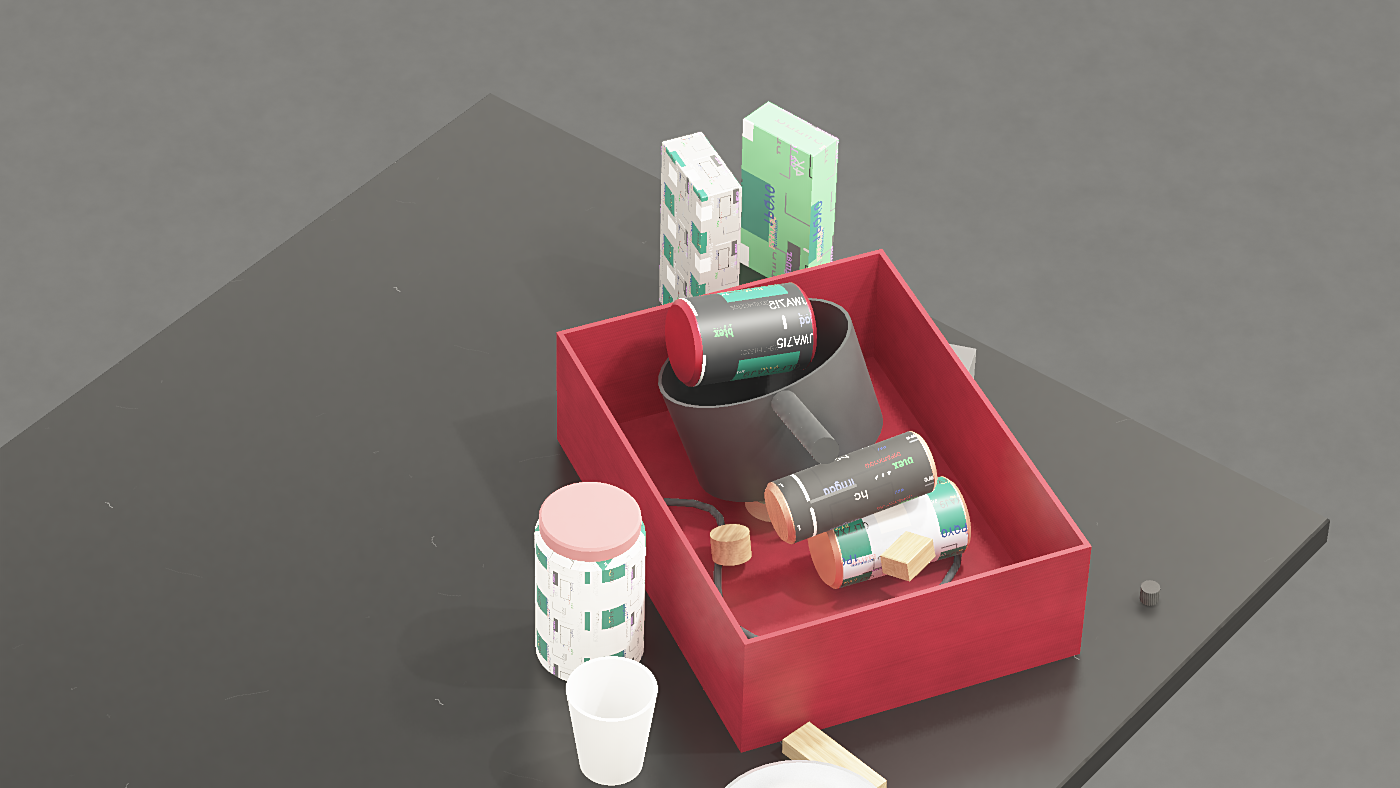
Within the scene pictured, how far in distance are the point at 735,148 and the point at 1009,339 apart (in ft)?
1.61

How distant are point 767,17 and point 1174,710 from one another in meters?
1.34

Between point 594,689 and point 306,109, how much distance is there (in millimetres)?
2254

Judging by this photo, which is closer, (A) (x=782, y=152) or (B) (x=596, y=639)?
(B) (x=596, y=639)

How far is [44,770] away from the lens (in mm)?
3379

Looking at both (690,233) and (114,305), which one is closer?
(690,233)

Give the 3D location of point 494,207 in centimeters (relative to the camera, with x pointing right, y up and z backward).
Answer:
(-18.7, 17.0, -391.7)

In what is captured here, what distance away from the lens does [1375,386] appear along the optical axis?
5144 mm

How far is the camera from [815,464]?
139.56 inches

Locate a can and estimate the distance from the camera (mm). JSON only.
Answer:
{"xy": [879, 530], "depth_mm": 3508}

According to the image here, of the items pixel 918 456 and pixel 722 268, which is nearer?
pixel 918 456

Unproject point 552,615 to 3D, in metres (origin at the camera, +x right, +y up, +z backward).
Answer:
(-0.117, -0.176, -3.418)

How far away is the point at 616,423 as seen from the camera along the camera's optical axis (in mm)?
3519

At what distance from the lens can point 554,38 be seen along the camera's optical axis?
18.487 ft

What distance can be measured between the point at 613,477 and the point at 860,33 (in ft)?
7.19

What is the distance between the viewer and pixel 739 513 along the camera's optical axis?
361.2 centimetres

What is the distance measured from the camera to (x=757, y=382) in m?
3.69

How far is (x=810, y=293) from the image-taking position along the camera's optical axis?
12.097 feet
